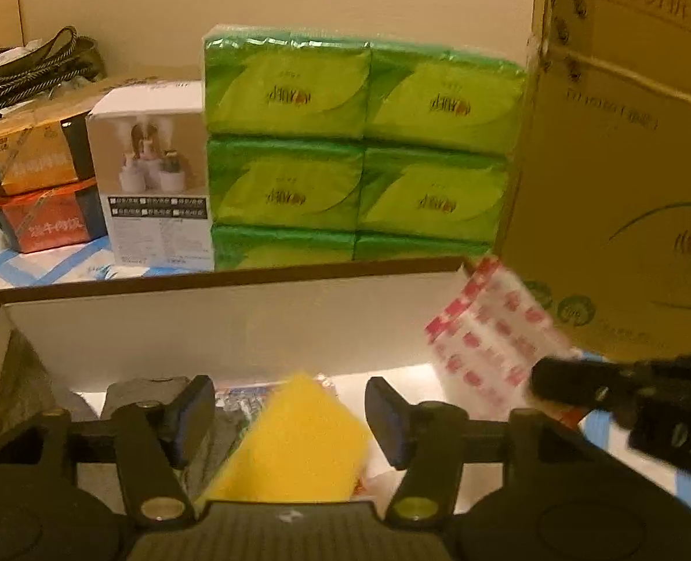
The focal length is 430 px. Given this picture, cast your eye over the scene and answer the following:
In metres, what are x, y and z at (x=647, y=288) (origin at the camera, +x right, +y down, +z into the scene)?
(0.285, 0.007, 0.333)

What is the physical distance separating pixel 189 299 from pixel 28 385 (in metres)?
0.146

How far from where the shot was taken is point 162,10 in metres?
0.878

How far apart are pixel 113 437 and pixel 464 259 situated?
0.270m

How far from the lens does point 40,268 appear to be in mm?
429

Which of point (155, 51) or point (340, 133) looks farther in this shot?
point (155, 51)

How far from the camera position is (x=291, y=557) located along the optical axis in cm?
5.0

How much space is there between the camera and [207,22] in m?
0.876

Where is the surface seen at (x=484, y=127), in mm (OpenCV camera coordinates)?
(118, -125, 331)

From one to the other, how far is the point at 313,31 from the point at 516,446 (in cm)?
34.0

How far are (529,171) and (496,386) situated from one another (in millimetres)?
217

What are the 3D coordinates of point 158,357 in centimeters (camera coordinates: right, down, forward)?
(-13.6, 5.7, 29.4)

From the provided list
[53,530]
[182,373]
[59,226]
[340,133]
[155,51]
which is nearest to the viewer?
[53,530]

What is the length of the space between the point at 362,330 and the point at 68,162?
0.379 m

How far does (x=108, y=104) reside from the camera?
0.356 metres

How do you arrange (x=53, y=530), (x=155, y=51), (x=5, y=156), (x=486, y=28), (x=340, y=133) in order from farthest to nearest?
(x=155, y=51)
(x=486, y=28)
(x=5, y=156)
(x=340, y=133)
(x=53, y=530)

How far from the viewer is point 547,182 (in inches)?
13.00

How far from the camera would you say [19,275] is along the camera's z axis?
41.4cm

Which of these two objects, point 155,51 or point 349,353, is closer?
point 349,353

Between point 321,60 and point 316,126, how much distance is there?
0.179 feet

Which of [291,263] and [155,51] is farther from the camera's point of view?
[155,51]

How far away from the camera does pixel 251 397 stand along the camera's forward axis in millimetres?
317

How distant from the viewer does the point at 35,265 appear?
43.3cm
